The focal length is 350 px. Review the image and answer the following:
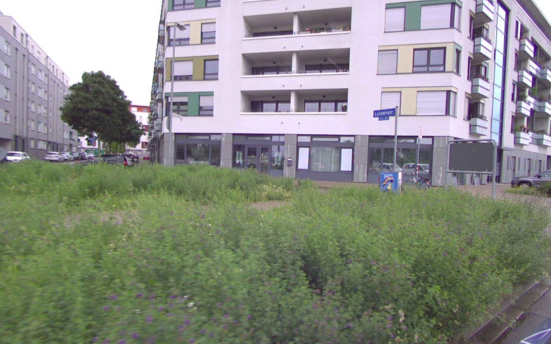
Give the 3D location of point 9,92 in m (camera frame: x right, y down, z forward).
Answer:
(-33.98, -9.73, 42.19)

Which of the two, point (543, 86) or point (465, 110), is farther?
point (543, 86)

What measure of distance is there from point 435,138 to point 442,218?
2115 cm

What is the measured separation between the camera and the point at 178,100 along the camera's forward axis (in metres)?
28.2

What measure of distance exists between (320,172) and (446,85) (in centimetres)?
996

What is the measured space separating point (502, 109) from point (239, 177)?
29582 mm

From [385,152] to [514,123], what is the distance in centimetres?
1756

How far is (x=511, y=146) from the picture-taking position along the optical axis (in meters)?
33.1

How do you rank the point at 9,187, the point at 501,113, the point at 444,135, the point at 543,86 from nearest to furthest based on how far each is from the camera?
1. the point at 9,187
2. the point at 444,135
3. the point at 501,113
4. the point at 543,86

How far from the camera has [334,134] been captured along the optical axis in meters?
25.4

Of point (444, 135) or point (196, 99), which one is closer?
point (444, 135)

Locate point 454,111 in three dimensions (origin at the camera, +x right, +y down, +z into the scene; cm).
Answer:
(1212, -398, 2439)

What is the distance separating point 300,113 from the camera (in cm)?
2585

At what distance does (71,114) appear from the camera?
26439 millimetres

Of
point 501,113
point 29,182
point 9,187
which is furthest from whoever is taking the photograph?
point 501,113

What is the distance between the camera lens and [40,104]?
55440mm

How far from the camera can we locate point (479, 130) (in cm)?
2599

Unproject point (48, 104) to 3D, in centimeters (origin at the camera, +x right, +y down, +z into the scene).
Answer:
(-4109, -1182, 6024)

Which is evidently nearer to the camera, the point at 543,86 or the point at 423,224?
the point at 423,224

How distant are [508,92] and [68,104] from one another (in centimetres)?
3760

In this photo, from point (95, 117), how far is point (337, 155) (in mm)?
19044

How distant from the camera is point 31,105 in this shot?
2038 inches

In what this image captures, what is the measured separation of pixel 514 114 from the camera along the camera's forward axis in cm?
3370
